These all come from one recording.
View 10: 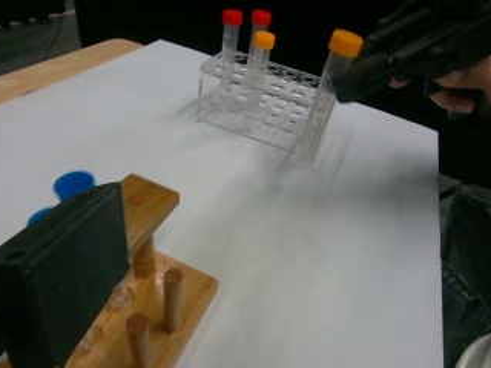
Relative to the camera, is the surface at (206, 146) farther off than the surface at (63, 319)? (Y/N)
Y.
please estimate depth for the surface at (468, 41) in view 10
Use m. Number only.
0.213
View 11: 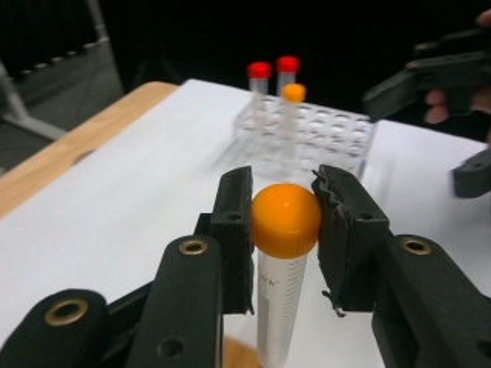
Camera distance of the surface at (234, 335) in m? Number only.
0.275
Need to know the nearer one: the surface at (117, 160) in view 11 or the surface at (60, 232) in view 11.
surface at (60, 232) in view 11
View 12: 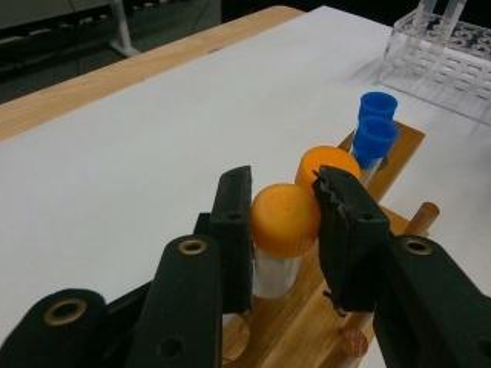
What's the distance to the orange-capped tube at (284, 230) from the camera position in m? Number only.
0.086
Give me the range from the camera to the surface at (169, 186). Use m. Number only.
0.275
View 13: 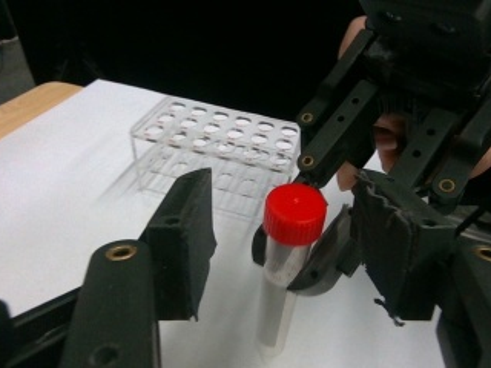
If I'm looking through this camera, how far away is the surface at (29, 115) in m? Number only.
0.481
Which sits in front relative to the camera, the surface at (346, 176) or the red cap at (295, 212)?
red cap at (295, 212)
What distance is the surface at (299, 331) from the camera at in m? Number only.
0.248
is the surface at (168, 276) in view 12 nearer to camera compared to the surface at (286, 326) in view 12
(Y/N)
Y.
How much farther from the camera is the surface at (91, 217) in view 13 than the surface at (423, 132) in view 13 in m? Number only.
0.191
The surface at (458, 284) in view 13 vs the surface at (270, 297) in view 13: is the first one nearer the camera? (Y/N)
Y.
